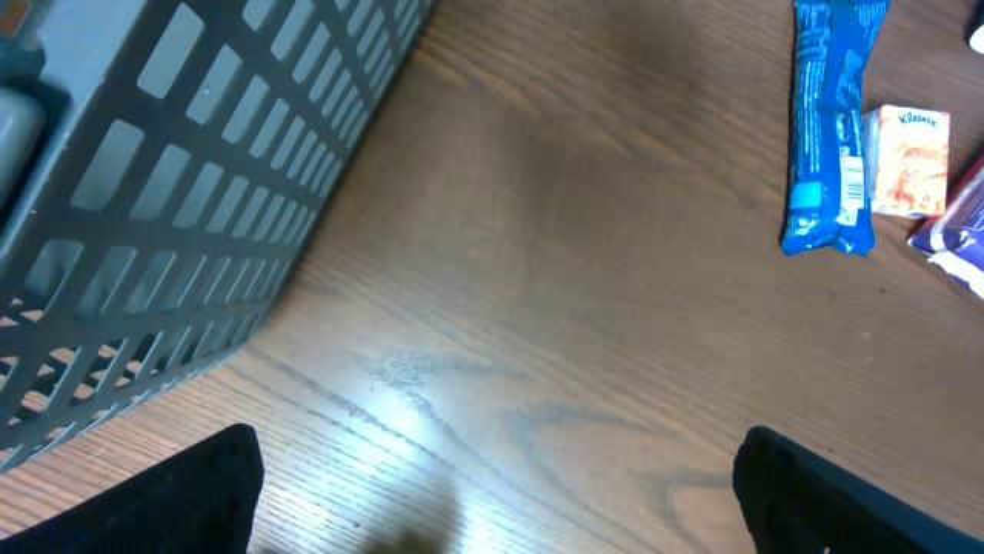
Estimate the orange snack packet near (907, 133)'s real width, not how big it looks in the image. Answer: roughly 54 mm
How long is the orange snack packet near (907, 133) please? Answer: roughly 77 mm
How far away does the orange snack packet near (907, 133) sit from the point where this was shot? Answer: roughly 351 mm
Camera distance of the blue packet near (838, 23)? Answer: roughly 357 mm
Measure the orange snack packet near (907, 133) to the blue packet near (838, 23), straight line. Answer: roughly 93 mm
